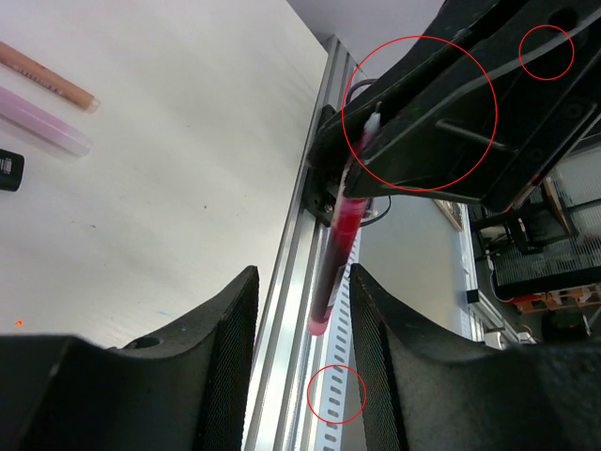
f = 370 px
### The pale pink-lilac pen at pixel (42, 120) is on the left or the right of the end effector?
left

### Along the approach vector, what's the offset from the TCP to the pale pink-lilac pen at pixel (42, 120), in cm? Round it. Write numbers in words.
twelve centimetres

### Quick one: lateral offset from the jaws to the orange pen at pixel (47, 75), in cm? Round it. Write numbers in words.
seventeen centimetres left

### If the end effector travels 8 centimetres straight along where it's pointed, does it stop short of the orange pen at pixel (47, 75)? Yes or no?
yes

